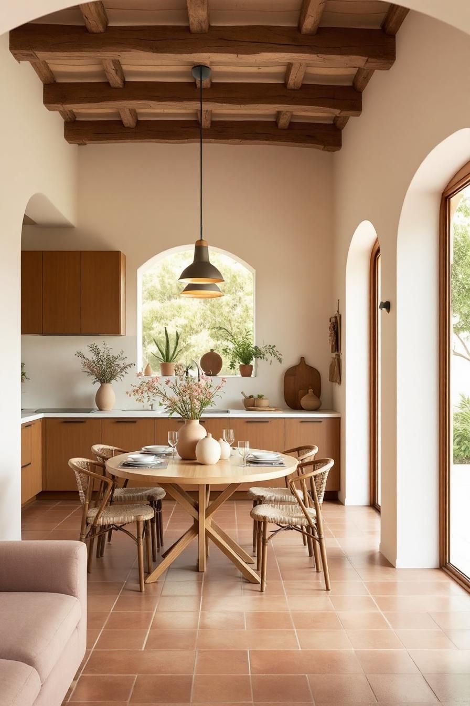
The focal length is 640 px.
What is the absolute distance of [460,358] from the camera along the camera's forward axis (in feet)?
13.8

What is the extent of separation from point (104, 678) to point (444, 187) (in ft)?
11.6

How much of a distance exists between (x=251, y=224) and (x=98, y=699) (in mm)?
5335

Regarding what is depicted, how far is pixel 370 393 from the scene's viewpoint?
6398 mm

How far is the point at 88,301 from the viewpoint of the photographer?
263 inches

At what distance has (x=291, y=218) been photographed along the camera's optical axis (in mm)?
7148

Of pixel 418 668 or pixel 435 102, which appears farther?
pixel 435 102

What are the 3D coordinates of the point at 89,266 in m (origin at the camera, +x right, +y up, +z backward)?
(-1.51, 0.90, -6.67)

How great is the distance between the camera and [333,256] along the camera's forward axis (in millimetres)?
7109

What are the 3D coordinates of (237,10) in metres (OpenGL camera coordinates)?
(0.02, 2.44, -4.58)

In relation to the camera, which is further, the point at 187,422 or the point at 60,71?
the point at 60,71

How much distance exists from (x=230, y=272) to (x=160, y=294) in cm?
132

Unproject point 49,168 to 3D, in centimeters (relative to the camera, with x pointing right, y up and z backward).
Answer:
(-170, 168, -589)

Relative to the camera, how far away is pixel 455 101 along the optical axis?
137 inches

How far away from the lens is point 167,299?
37.6ft

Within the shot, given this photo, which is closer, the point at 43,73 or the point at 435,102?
the point at 435,102

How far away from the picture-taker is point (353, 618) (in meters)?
3.55

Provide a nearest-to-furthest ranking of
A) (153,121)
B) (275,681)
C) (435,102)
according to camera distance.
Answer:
(275,681), (435,102), (153,121)

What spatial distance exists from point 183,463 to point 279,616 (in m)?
1.17

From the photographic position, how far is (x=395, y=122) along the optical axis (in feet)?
15.1

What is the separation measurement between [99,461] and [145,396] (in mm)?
1635

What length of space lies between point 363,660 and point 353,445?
3.42m

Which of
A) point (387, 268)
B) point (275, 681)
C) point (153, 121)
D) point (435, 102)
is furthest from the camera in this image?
point (153, 121)
